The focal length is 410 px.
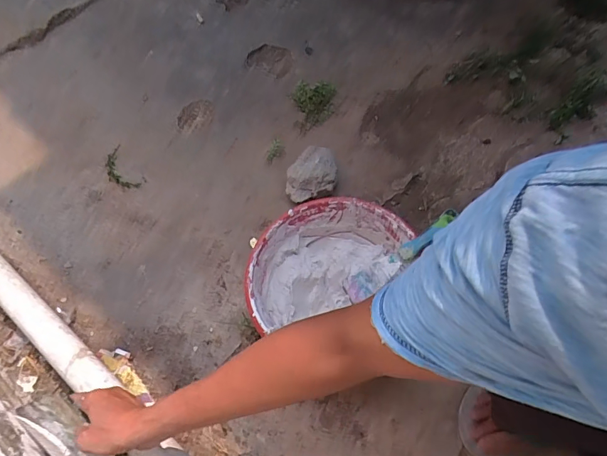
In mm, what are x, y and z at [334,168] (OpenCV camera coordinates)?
(57, -108, 743)

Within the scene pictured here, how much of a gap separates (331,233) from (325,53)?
45.1 cm

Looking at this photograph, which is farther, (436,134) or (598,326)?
(436,134)

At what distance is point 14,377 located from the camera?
62.3 centimetres

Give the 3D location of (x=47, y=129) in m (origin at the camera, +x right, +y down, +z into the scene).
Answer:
(-0.554, -0.213, 0.883)

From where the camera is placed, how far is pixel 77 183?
2.665 feet

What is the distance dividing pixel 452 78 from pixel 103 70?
2.600 feet

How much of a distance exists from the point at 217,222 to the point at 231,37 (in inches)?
22.92

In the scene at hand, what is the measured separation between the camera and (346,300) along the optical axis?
636 mm

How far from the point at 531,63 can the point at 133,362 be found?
0.969m

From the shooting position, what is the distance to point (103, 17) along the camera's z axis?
104.3cm

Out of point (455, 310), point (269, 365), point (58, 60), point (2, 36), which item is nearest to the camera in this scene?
point (455, 310)

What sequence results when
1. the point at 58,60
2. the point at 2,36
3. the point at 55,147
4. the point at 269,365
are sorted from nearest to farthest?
1. the point at 269,365
2. the point at 55,147
3. the point at 58,60
4. the point at 2,36

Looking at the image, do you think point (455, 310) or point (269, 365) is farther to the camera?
point (269, 365)

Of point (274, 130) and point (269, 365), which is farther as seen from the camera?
point (274, 130)

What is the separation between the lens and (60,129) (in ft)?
2.904

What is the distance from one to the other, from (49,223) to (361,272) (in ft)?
1.948

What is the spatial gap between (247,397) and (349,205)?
13.75 inches

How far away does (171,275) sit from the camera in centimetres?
69.9

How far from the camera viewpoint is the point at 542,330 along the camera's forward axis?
191mm

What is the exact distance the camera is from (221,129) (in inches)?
33.57

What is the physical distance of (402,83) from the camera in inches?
35.75

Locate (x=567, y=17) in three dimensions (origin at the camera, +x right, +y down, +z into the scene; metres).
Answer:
(0.648, -0.514, 0.998)
